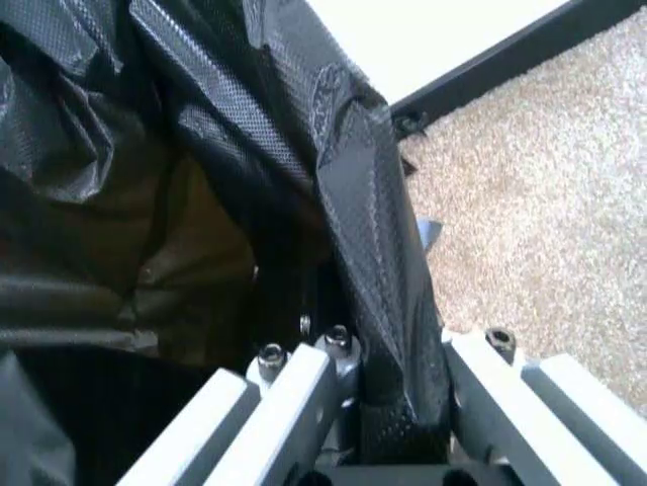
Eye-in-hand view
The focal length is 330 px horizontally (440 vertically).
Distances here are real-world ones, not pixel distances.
point [401, 78] distance from point [636, 361]: 32.4 cm.
point [45, 140] distance from point [228, 91]: 8.2 cm.
point [645, 71] distance from point [485, 220]: 20.6 cm.
point [645, 71] depth: 36.0 cm.
depth reading for point [228, 91]: 11.6 cm.
